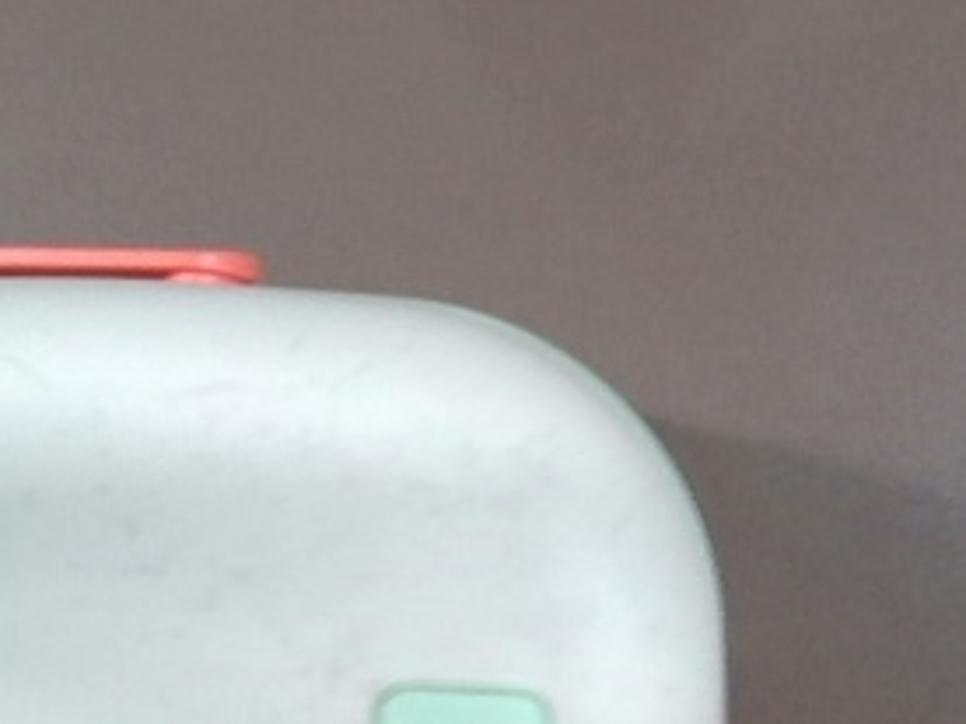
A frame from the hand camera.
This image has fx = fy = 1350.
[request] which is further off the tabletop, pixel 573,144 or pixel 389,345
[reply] pixel 389,345
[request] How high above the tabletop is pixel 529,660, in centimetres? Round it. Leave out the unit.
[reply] 18
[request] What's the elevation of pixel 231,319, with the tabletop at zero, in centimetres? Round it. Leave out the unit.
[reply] 17
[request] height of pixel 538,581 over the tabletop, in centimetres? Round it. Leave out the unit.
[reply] 18
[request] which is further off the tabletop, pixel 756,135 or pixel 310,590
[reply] pixel 310,590
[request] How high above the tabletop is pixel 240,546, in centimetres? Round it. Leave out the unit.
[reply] 18
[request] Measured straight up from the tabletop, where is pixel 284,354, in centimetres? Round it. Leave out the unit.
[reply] 17
